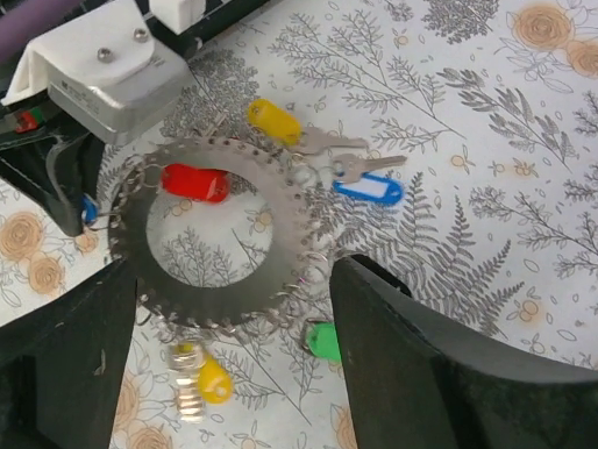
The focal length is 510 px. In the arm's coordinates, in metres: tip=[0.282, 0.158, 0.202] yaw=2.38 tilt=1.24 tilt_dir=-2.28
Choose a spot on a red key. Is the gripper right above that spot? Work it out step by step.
Red key: at (198, 184)
Going straight down, the gripper lands at: (289, 339)
Gap right in the picture: about -0.056 m
Gap up in the picture: about 0.104 m
Picture right, in the arm's axes = (cos(yaw), sin(yaw)) = (cos(2.38), sin(2.38)) = (-0.724, 0.690)
Picture up, in the arm's axes = (-sin(yaw), cos(yaw)) = (-0.690, -0.724)
Move = gap right * picture right + gap up * picture up = -0.056 * (-0.724, 0.690) + 0.104 * (-0.690, -0.724) = (-0.031, -0.114) m
New position = tip + move = (0.282, 0.158) + (-0.031, -0.114) = (0.251, 0.044) m
Distance to move = sqrt((-0.031)^2 + (-0.114)^2) = 0.118 m
Lined up (within 0.02 m)? 0.118 >= 0.02, so no
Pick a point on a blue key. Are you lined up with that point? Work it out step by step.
Blue key: at (376, 189)
Going straight down, the gripper lands at: (289, 339)
Gap right in the picture: about 0.065 m
Gap up in the picture: about 0.101 m
Picture right, in the arm's axes = (cos(yaw), sin(yaw)) = (cos(2.38), sin(2.38)) = (-0.724, 0.690)
Picture up, in the arm's axes = (-sin(yaw), cos(yaw)) = (-0.690, -0.724)
Move = gap right * picture right + gap up * picture up = 0.065 * (-0.724, 0.690) + 0.101 * (-0.690, -0.724) = (-0.117, -0.028) m
New position = tip + move = (0.282, 0.158) + (-0.117, -0.028) = (0.165, 0.130) m
Distance to move = sqrt((-0.117)^2 + (-0.028)^2) = 0.120 m
Lined up (within 0.02 m)? 0.120 >= 0.02, so no
